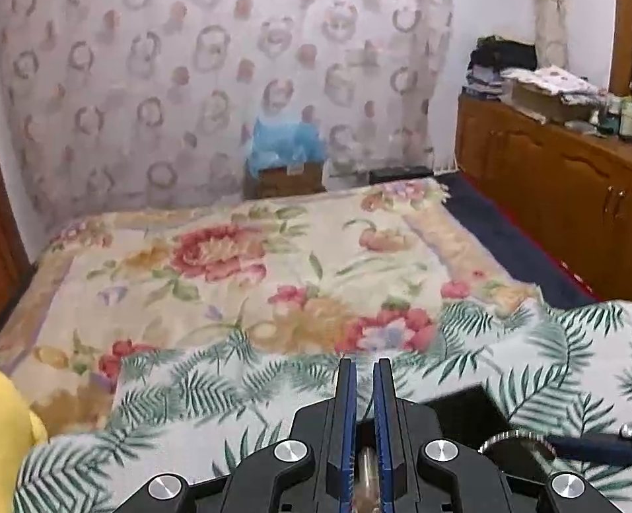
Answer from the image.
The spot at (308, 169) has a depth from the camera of 1.87 m.
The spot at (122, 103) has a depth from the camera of 1.69 m.
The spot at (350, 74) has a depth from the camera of 1.89 m.
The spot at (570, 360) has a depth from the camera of 0.33 m.
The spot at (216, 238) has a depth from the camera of 1.16 m.
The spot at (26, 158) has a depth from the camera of 1.65 m.
